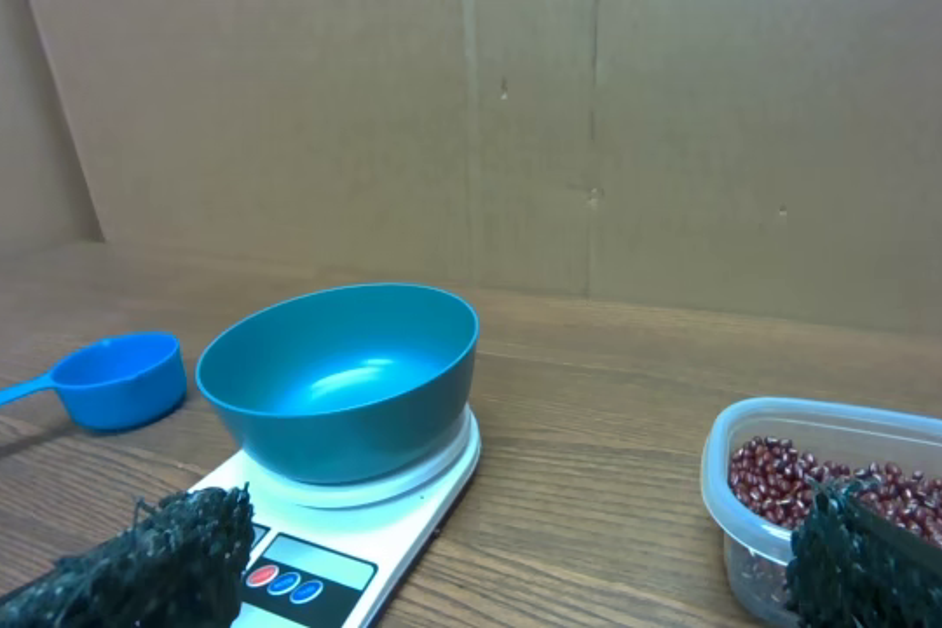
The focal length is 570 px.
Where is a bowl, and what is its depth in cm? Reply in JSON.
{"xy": [335, 375], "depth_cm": 42.0}
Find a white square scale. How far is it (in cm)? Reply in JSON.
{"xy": [339, 541], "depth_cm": 30.7}
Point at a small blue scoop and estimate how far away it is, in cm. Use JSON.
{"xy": [114, 403], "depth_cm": 42.5}
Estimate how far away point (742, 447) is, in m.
0.319
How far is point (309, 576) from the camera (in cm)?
28.9
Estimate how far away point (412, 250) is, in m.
0.722
